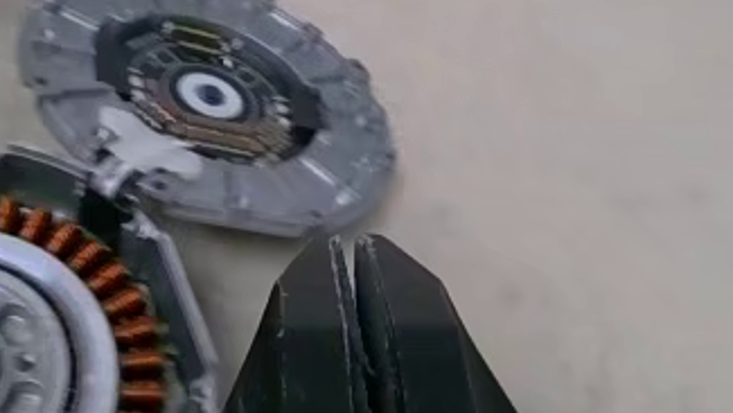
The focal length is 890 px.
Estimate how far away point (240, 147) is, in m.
0.18
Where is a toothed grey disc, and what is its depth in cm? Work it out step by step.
Position in the image: (201, 57)
Endpoints: (20, 49), (392, 151)
Size in the image = √((392 − 20)² + (151 − 49)²) = 386 px
Actual size ≈ 7.9 cm
Distance = focal length × actual size / size in the image = 890 × 7.9 / 386 = 18.2 cm
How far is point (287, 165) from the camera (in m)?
0.17
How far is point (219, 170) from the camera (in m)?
0.17
